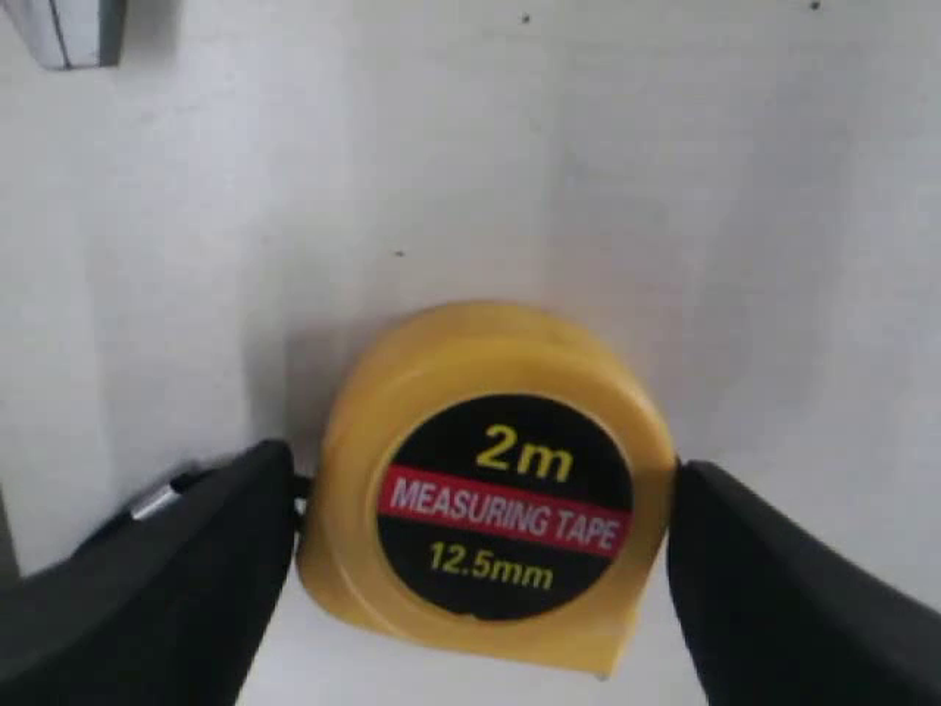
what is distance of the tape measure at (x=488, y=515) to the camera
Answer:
0.115 meters
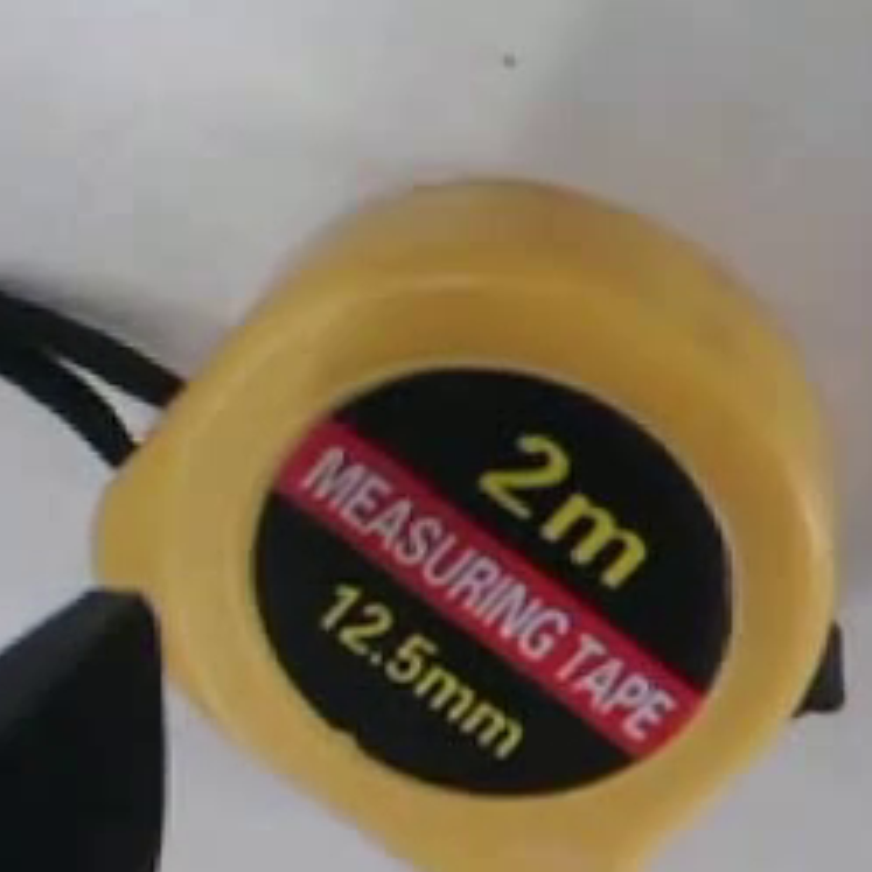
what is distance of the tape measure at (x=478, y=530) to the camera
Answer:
0.142 meters
